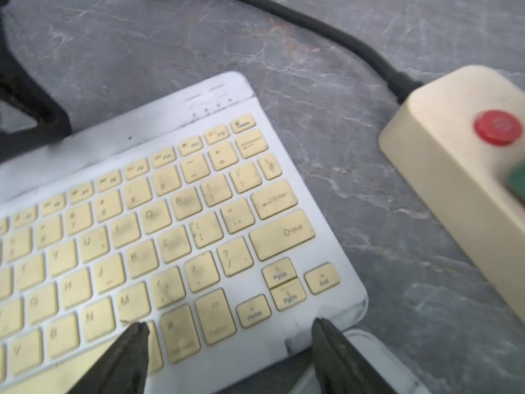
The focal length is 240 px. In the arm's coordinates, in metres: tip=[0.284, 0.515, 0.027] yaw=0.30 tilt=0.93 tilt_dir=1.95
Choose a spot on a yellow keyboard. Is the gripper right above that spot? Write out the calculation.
Yellow keyboard: pixel (183, 237)
Going straight down, the gripper lands at: (234, 331)
Error right in the image ~ -0.026 m
Error up in the image ~ 0.039 m
Image right, in the arm's axes = (cos(yaw), sin(yaw)) = (cos(0.30), sin(0.30)) = (0.955, 0.296)
Image up, in the arm's axes = (-sin(yaw), cos(yaw)) = (-0.296, 0.955)
Move = error right * image right + error up * image up = -0.026 * (0.955, 0.296) + 0.039 * (-0.296, 0.955) = (-0.036, 0.030) m
New position = tip + move = (0.284, 0.515) + (-0.036, 0.030) = (0.248, 0.545) m
Distance to move = sqrt((-0.036)**2 + 0.030**2) = 0.047 m
Lined up (within 0.02 m)? 0.047 >= 0.02, so no
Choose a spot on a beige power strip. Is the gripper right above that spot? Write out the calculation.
Beige power strip: pixel (456, 168)
Going straight down, the gripper lands at: (234, 331)
Error right in the image ~ 0.093 m
Error up in the image ~ 0.056 m
Image right, in the arm's axes = (cos(yaw), sin(yaw)) = (cos(0.30), sin(0.30)) = (0.955, 0.296)
Image up, in the arm's axes = (-sin(yaw), cos(yaw)) = (-0.296, 0.955)
Move = error right * image right + error up * image up = 0.093 * (0.955, 0.296) + 0.056 * (-0.296, 0.955) = (0.072, 0.081) m
New position = tip + move = (0.284, 0.515) + (0.072, 0.081) = (0.356, 0.596) m
Distance to move = sqrt(0.072**2 + 0.081**2) = 0.108 m
Lined up (within 0.02 m)? 0.108 >= 0.02, so no
